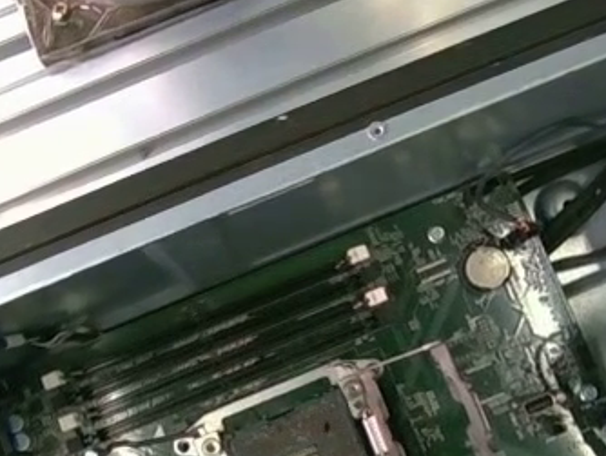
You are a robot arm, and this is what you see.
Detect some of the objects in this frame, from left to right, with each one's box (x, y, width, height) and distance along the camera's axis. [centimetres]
1. silver metal round part: [463, 245, 49, 46], 33.0 cm
2. silver metal round part: [533, 180, 48, 47], 35.2 cm

